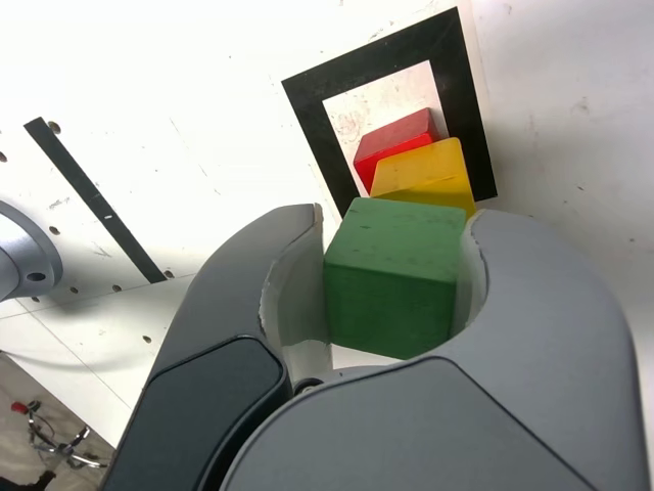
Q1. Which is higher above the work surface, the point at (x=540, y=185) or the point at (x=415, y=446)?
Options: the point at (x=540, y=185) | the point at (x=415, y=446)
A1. the point at (x=415, y=446)

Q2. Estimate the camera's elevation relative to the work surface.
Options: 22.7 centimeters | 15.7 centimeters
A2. 22.7 centimeters

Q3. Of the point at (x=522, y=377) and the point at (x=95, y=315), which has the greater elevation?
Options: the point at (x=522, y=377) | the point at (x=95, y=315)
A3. the point at (x=522, y=377)

